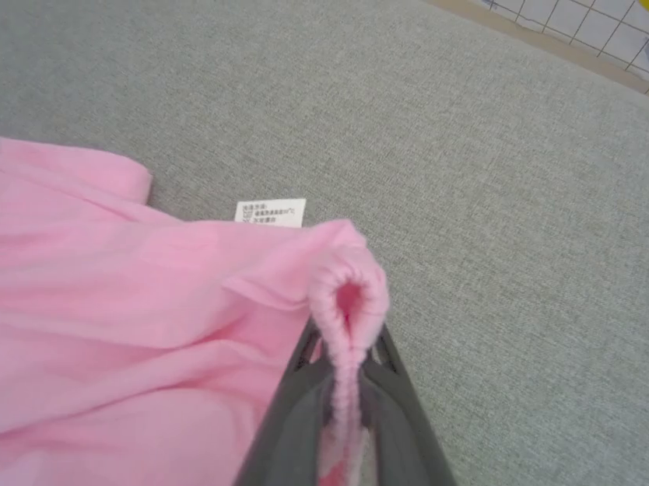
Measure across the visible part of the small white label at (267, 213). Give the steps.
Real size ≈ 3.3 cm
Endpoints: (235, 213), (303, 213)
Size in the image = 303 - 235 = 68 px
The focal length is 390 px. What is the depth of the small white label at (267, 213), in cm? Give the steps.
Distance from the camera = focal length · real size / size in the image = 390 · 3.3 / 68 = 18.9 cm
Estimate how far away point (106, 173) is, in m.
0.184
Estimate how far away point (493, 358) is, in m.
0.157
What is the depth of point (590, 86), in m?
0.218
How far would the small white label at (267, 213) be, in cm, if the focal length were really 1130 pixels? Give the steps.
Distance from the camera = focal length · real size / size in the image = 1130 · 3.3 / 68 = 54.8 cm
